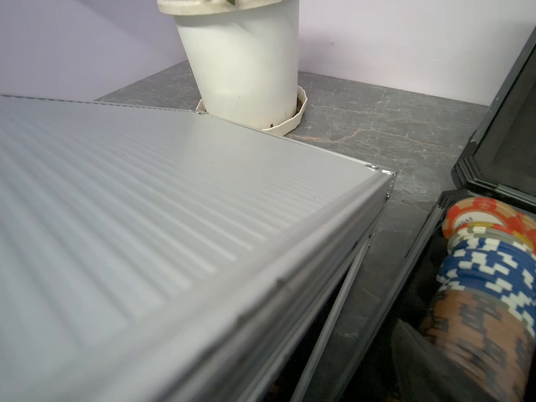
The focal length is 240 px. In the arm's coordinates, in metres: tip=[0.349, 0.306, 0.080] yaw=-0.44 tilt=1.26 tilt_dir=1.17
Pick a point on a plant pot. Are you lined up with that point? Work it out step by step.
Plant pot: pixel (241, 40)
Where the gripper would land if lowered vertically: (287, 377)
Gap right in the image: about -0.028 m
Gap up in the image: about 0.229 m
Image right, in the arm's axes = (cos(yaw), sin(yaw)) = (cos(-0.44), sin(-0.44)) = (0.905, -0.426)
Image up, in the arm's axes = (-sin(yaw), cos(yaw)) = (0.426, 0.905)
Move = gap right * image right + gap up * image up = -0.028 * (0.905, -0.426) + 0.229 * (0.426, 0.905) = (0.072, 0.219) m
New position = tip + move = (0.349, 0.306) + (0.072, 0.219) = (0.421, 0.525) m
Length of the move = sqrt(0.072^2 + 0.219^2) = 0.231 m
Lined up (within 0.02 m)? 0.231 >= 0.02, so no
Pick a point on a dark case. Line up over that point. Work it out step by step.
Dark case: pixel (533, 161)
Where the gripper would land if lowered vertically: (287, 377)
Gap right in the image: about 0.163 m
Gap up in the image: about 0.093 m
Image right, in the arm's axes = (cos(yaw), sin(yaw)) = (cos(-0.44), sin(-0.44)) = (0.905, -0.426)
Image up, in the arm's axes = (-sin(yaw), cos(yaw)) = (0.426, 0.905)
Move = gap right * image right + gap up * image up = 0.163 * (0.905, -0.426) + 0.093 * (0.426, 0.905) = (0.187, 0.015) m
New position = tip + move = (0.349, 0.306) + (0.187, 0.015) = (0.536, 0.321) m
Length of the move = sqrt(0.187^2 + 0.015^2) = 0.188 m
Lined up before the move (within 0.02 m)? 0.188 >= 0.02, so no
